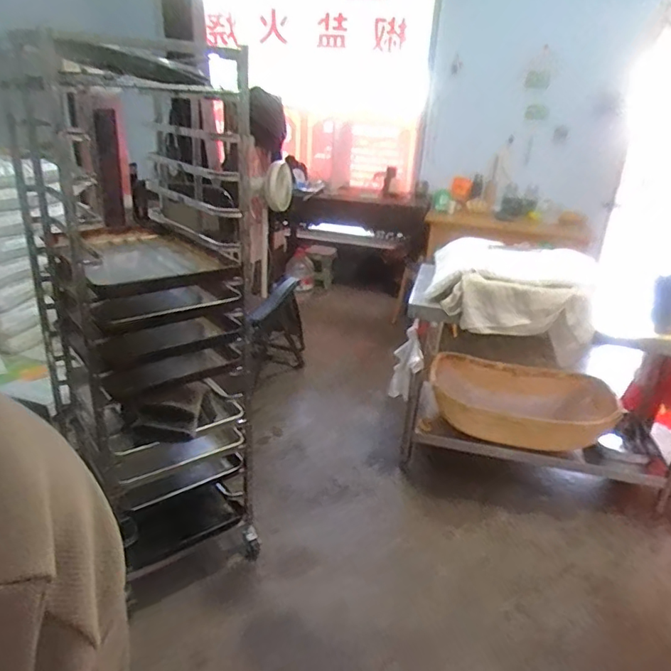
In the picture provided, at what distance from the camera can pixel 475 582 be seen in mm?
1919

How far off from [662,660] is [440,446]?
3.810ft

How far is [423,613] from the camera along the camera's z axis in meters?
1.754

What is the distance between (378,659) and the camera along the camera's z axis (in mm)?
1600

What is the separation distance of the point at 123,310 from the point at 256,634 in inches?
42.87

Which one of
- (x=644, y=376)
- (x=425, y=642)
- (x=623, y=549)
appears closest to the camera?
(x=425, y=642)

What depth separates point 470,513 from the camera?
90.41 inches

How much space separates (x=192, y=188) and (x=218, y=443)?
869 millimetres

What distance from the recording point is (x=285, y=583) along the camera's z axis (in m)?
1.880

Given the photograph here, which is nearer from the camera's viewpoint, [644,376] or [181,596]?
[181,596]

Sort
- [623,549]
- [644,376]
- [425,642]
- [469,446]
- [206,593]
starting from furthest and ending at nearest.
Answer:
[469,446], [644,376], [623,549], [206,593], [425,642]

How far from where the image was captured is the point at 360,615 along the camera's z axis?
1.740 m

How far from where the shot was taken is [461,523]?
2233 millimetres

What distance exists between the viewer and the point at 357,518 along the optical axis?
2.149 m

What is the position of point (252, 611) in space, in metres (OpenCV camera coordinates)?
(-0.274, 0.913, 1.770)

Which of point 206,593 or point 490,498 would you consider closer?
point 206,593

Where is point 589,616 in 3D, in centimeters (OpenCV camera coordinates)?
(87.0, 96.2, 183.3)

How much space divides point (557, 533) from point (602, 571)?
20.4 cm

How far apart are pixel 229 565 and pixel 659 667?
1466mm

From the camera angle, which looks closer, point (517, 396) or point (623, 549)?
point (623, 549)

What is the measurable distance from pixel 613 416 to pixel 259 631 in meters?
1.701

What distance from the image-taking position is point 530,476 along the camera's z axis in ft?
7.934

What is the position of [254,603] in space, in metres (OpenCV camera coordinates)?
(-0.273, 0.899, 1.799)
